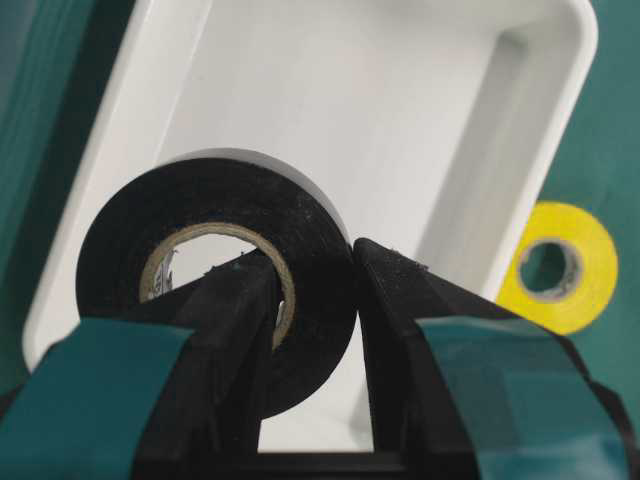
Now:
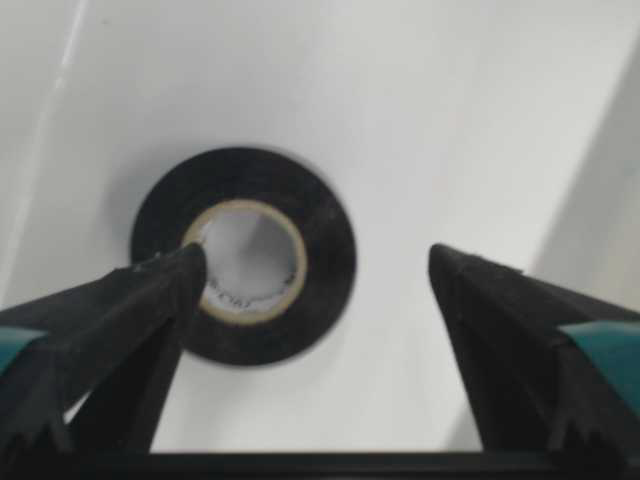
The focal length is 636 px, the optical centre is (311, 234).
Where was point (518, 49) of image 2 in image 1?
[417, 93]
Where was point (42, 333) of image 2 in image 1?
on the gripper
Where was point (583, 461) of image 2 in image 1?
on the gripper
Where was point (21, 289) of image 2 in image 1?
hidden
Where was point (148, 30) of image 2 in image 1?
[216, 83]
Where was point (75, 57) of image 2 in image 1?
[175, 98]
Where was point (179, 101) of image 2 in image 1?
[232, 122]
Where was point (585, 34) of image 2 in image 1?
[454, 84]
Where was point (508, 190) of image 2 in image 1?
[415, 171]
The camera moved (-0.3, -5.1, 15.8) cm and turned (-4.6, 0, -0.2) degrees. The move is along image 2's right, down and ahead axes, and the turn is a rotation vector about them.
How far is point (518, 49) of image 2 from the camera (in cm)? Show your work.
Same point in image 1: (417, 93)
Lens distortion: small
Corrected for the turn = (417, 93) rotated by (4.6, 0, 0.2) degrees = (420, 39)
Shift in x = 420 - 518 = -98 px
Pixels from centre = 420 - 311 = 109 px
Depth = (focal length × move right - pixels from centre × move ahead) / shift = (636 × (-0.3) - 109 × 15.8) / (-98) = (-190.8 - 1722.2) / (-98) = -1913 / (-98) = 19.5 cm
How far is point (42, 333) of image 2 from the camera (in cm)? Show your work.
Same point in image 1: it moves with the camera, so can't triangulate
Depth ≈ 9.8 cm
